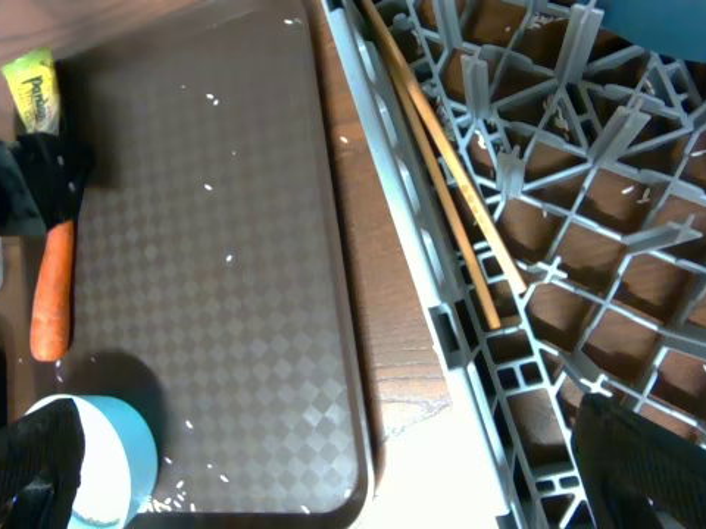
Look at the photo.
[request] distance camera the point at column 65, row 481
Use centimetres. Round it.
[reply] 8cm
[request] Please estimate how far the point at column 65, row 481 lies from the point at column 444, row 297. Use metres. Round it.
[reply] 0.18m
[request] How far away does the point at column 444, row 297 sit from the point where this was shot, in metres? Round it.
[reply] 0.23m
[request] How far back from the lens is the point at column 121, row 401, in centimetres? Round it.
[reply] 38cm
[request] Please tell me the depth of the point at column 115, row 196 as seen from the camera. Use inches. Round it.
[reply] 16in
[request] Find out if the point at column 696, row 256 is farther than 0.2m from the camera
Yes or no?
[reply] Yes
